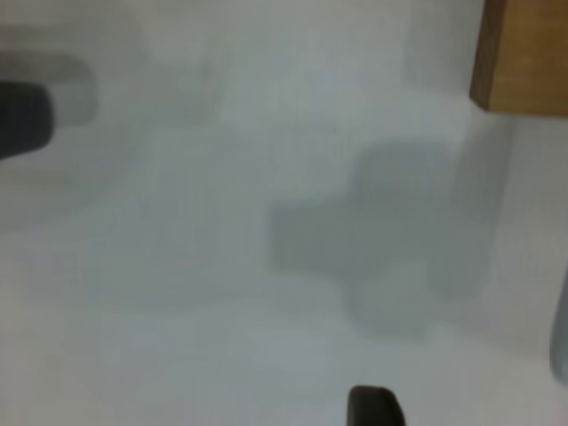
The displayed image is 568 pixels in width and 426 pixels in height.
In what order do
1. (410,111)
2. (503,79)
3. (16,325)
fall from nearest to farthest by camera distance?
(503,79) → (410,111) → (16,325)

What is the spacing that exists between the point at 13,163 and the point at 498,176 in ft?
0.51

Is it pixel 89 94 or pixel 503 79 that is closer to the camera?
pixel 503 79

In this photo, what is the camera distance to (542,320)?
228mm

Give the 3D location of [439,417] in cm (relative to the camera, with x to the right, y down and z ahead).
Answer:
(5.2, 6.9, 23.9)

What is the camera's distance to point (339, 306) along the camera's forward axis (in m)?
0.23

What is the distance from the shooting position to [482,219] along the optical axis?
8.78 inches

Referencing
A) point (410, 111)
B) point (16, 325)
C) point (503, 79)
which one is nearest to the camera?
point (503, 79)

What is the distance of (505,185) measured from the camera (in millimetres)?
220

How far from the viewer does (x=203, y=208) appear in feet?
0.76

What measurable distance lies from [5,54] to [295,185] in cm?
10.1

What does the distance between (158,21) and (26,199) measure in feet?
0.25

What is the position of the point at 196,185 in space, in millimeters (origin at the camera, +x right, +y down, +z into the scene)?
(-29, -9, 230)

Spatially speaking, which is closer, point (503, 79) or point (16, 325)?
point (503, 79)

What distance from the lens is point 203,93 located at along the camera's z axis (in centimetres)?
22.3

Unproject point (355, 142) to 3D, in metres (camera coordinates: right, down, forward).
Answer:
(0.022, -0.022, 0.222)

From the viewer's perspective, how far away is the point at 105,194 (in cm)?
23.3

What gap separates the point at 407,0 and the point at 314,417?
0.454 ft

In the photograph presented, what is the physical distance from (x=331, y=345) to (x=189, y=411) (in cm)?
5.7

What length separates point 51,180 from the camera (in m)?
0.23

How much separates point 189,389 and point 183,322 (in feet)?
0.08

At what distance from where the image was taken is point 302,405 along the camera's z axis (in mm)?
243
